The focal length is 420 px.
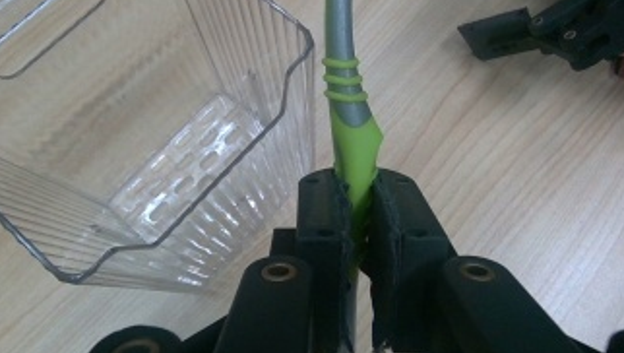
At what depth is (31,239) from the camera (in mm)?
125

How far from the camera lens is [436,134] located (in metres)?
0.239

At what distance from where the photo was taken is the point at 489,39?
23.2cm

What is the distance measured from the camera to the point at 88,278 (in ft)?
0.396

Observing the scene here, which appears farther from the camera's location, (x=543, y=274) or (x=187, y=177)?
(x=187, y=177)

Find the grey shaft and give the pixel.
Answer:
[340,8]

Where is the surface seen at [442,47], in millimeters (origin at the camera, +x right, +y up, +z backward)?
(80, 79, -259)

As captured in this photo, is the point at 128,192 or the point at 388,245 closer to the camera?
the point at 388,245

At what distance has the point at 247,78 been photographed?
214 millimetres

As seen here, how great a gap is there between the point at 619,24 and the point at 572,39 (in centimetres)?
1.9

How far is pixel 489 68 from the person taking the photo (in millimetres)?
252

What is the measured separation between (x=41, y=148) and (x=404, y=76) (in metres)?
0.193

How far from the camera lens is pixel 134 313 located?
8.49 inches

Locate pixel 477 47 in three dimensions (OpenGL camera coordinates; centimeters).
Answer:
(9.4, 7.3, -23.9)

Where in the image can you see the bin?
(144, 113)

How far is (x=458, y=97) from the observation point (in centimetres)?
24.6

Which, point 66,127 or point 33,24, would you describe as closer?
point 33,24

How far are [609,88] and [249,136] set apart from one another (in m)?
0.210
